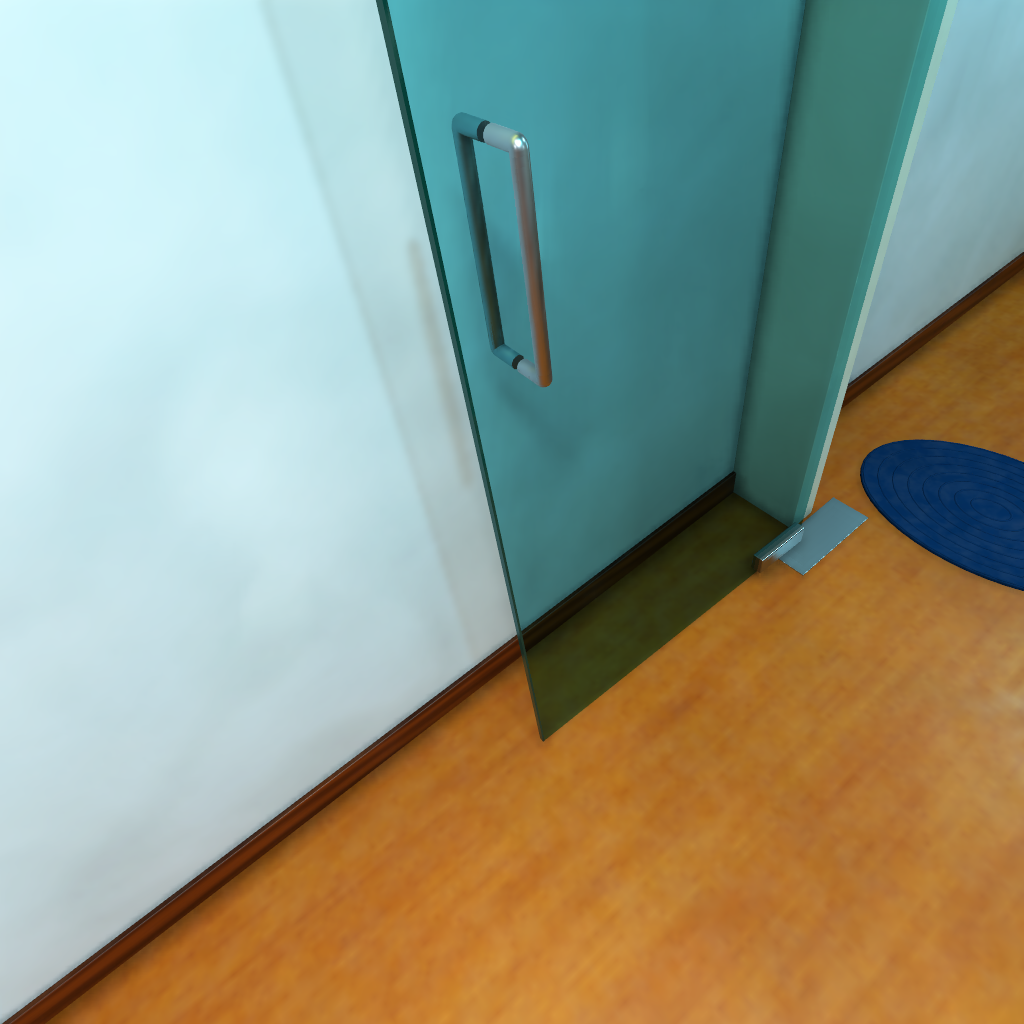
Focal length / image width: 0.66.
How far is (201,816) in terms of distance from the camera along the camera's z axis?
47.20 inches

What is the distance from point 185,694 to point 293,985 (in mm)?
597

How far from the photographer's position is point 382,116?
754mm

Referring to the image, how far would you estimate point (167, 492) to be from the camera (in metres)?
0.832

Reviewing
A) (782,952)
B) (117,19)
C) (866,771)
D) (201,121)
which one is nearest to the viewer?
(117,19)

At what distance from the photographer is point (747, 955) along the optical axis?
1155 mm

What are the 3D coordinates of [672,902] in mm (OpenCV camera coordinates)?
(284, 691, 1221)

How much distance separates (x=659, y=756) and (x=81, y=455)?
1.148 meters

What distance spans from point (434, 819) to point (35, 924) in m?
0.661

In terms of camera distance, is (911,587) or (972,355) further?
(972,355)

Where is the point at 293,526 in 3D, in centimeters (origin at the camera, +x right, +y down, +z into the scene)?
(-31.1, 2.1, 98.2)

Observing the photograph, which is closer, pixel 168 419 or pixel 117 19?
pixel 117 19

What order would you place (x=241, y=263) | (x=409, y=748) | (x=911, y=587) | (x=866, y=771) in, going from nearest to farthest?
(x=241, y=263) < (x=866, y=771) < (x=409, y=748) < (x=911, y=587)

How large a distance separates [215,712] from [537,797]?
2.112ft

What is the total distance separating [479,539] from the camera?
1273 millimetres

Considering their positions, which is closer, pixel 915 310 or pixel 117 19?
pixel 117 19

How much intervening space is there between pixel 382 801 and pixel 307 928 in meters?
0.250

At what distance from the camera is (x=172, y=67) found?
61.6 cm

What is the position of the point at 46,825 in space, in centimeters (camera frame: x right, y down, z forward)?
(-66.9, 45.1, 99.2)

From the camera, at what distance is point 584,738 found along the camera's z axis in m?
1.442

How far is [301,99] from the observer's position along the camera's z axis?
0.695m

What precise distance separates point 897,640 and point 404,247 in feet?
4.317

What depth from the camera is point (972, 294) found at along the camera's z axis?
2181 mm
